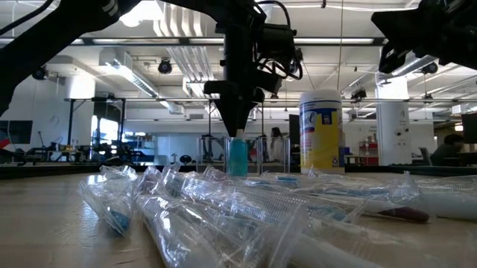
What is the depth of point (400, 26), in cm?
36.7
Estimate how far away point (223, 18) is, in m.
0.45
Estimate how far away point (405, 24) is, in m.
0.37
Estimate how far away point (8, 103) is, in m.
0.41
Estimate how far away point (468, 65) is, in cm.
38.9
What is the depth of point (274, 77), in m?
0.43
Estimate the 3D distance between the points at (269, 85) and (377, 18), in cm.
19.5
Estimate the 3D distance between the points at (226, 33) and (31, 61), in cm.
32.9
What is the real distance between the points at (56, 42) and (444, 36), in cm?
61.3
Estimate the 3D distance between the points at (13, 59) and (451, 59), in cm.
69.0
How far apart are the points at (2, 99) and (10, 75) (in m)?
0.05
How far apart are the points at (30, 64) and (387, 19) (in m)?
0.58
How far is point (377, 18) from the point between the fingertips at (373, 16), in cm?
1.1
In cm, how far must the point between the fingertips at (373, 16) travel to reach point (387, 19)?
2.2
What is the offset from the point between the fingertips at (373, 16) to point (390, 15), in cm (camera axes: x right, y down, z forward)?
2.1, 0.4, -1.0
